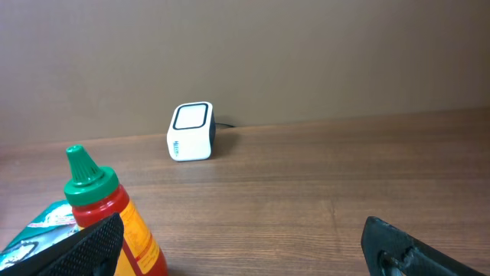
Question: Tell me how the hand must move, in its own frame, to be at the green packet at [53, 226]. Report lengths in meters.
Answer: You'd move 0.281 meters to the left, 0.200 meters down and 0.202 meters forward.

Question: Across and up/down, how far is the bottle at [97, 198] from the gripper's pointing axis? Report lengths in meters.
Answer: The alignment correction needed for the bottle at [97, 198] in the gripper's own frame is 0.124 meters to the left and 0.063 meters down.

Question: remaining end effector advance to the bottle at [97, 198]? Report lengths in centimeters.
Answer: Still 9.7 centimeters.

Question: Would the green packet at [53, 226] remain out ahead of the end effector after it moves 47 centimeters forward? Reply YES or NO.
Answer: NO

